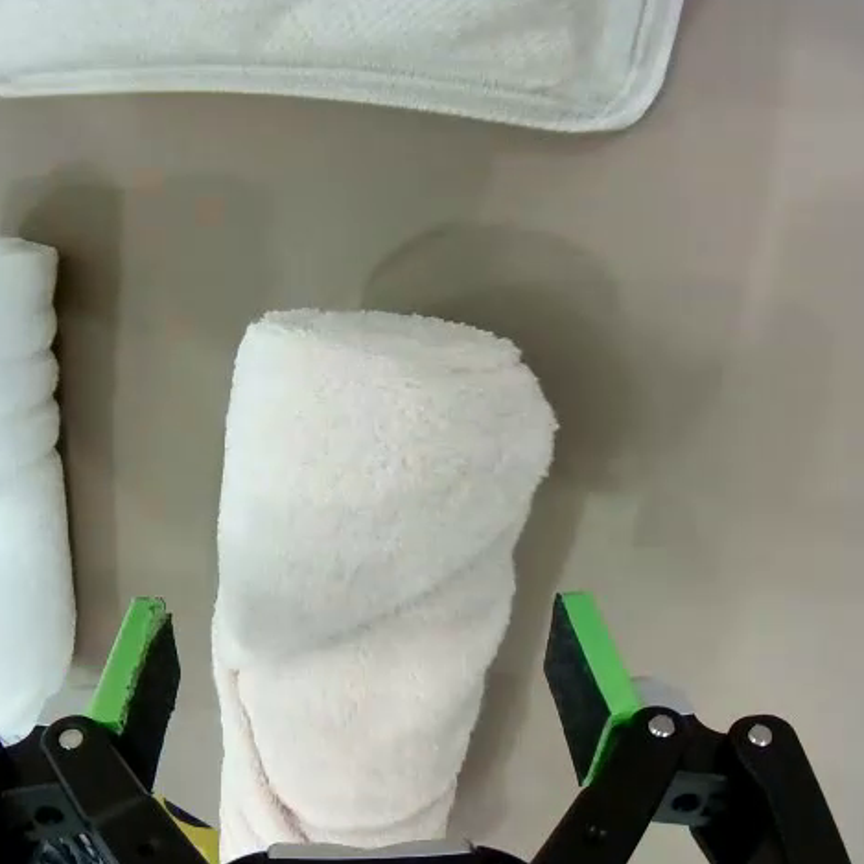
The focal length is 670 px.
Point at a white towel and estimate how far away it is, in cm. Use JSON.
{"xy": [391, 437], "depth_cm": 12.2}
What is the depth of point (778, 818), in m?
0.07
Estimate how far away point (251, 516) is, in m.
0.13
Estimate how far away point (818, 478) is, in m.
0.15
